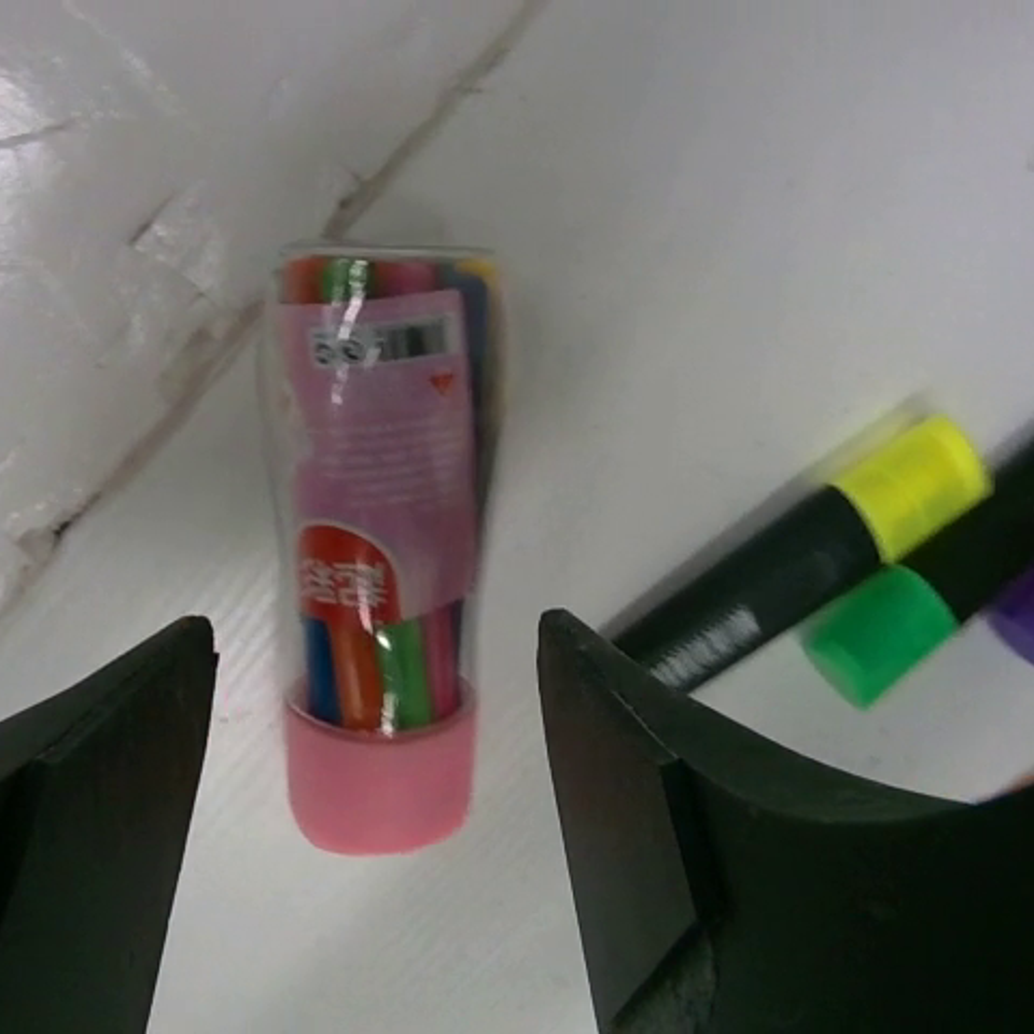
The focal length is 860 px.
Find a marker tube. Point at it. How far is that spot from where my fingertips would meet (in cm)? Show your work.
Where the fingertips would meet: at (375, 633), depth ≈ 14.9 cm
Marker tube: at (925, 474), depth ≈ 20.7 cm
Forward = object depth - fingertip depth = 20.7 - 14.9 = 5.8 cm
Right of the fingertips ≈ 13.3 cm
Down from the fingertips ≈ -3.1 cm
Distance = sqrt(forward^2 + right^2 + down^2) = sqrt(5.8^2 + 13.3^2 + (-3.1)^2) = 14.8 cm
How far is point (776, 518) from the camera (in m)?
0.217
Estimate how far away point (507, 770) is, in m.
0.225
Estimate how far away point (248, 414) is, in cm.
18.5
